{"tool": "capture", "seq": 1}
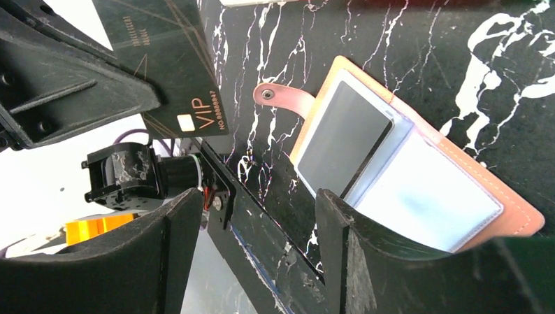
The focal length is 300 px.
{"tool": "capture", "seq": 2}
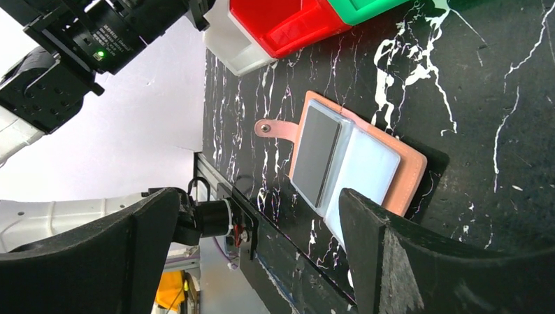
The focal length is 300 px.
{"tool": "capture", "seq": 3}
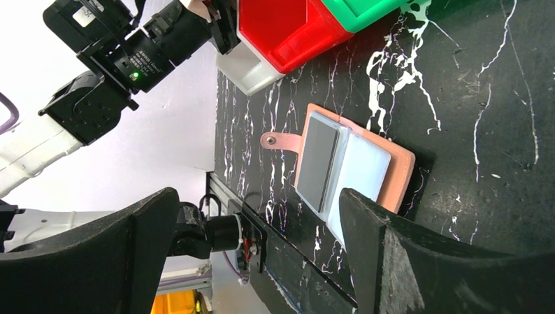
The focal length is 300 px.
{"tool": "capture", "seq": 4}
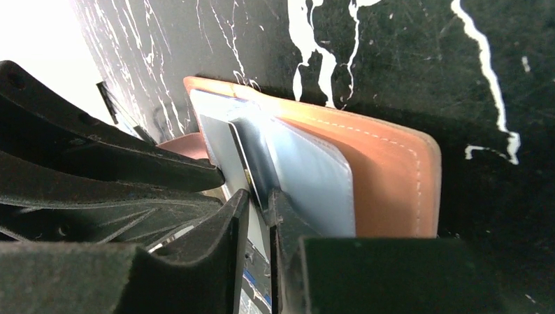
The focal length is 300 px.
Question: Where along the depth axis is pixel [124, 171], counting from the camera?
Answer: 0.164 meters.

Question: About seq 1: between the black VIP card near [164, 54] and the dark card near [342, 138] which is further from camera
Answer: The dark card.

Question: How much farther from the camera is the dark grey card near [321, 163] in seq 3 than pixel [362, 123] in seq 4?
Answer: 0.211 meters.

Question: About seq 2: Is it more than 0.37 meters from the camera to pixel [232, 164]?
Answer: Yep.

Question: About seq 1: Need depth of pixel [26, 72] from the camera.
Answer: 0.161 meters.

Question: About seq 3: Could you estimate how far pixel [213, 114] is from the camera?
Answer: 0.803 meters.

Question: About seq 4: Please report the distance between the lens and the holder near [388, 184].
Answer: 0.086 meters.

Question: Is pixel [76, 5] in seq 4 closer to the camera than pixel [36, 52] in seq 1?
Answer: Nope.

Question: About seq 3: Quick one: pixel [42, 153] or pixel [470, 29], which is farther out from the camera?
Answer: Pixel [42, 153].

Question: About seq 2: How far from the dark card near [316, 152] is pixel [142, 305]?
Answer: 0.207 meters.

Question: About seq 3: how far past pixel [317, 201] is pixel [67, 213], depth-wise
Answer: 0.124 meters.

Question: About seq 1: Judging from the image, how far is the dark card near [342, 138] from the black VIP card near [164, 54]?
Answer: 0.128 meters.

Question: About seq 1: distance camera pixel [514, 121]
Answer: 0.144 meters.

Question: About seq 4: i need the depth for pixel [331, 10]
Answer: 0.082 meters.

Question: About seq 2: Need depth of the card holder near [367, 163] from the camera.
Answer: 0.227 meters.

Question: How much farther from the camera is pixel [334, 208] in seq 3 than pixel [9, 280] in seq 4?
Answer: 0.249 meters.

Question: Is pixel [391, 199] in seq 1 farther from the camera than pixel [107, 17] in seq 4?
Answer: Nope.

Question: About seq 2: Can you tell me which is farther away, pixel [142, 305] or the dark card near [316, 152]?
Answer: The dark card near [316, 152].

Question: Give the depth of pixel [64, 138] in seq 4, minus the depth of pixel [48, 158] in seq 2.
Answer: -0.513 meters.

